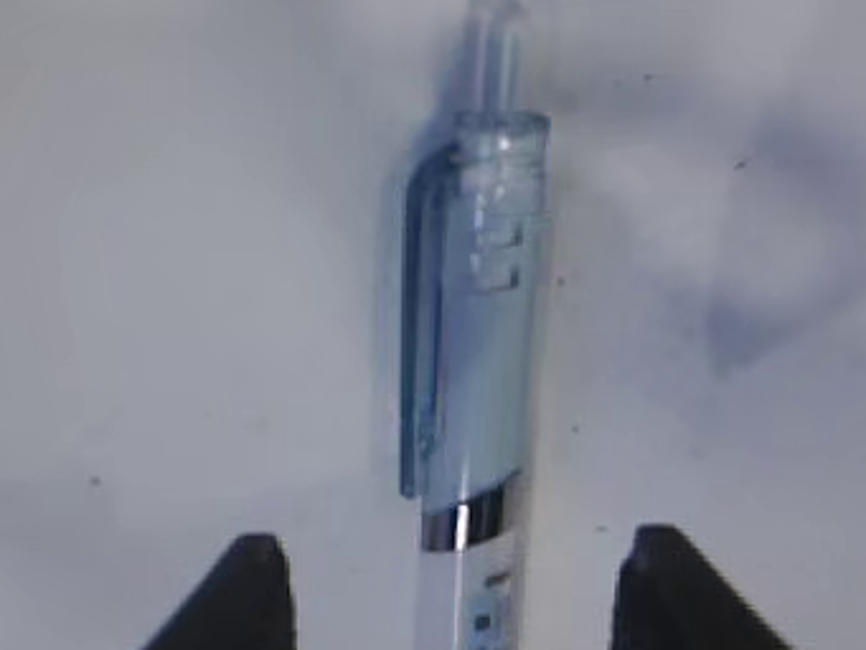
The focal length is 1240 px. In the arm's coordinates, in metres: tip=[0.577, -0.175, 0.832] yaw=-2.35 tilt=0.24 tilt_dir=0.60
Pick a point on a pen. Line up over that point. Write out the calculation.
Pen: at (476, 206)
Where the gripper would land: (489, 442)
Error right in the image ≈ -0.003 m
Error up in the image ≈ 0.027 m
Image right, in the arm's axes = (cos(yaw), sin(yaw)) = (cos(-2.35), sin(-2.35)) = (-0.703, -0.711)
Image up, in the arm's axes = (-sin(yaw), cos(yaw)) = (0.711, -0.703)
Move = error right × image right + error up × image up = -0.003 × (-0.703, -0.711) + 0.027 × (0.711, -0.703) = (0.021, -0.017) m
Goal = tip + move = (0.577, -0.175) + (0.021, -0.017) = (0.598, -0.192) m
Length of the move = √(0.021² + (-0.017)²) = 0.027 m
Already lined up (within 0.02 m)? 0.027 ≥ 0.02, so no
